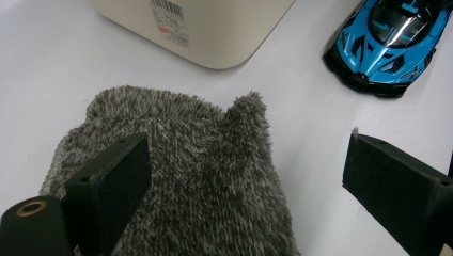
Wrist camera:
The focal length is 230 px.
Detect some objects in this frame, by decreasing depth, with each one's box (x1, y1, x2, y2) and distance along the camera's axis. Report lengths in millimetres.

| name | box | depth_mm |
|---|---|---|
| blue toy car | [324, 0, 453, 98] | 175 |
| beige plastic container | [88, 0, 294, 69] | 148 |
| gray fluffy cloth | [41, 86, 299, 256] | 119 |

